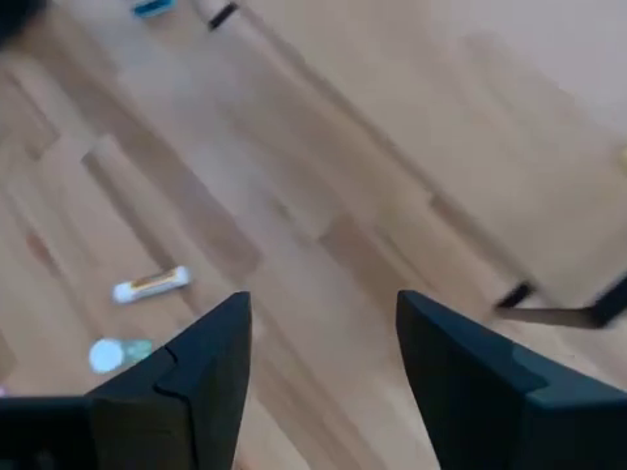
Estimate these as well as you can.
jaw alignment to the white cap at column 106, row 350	16.4 cm to the left / 15.7 cm down
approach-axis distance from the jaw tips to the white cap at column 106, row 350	19.8 cm
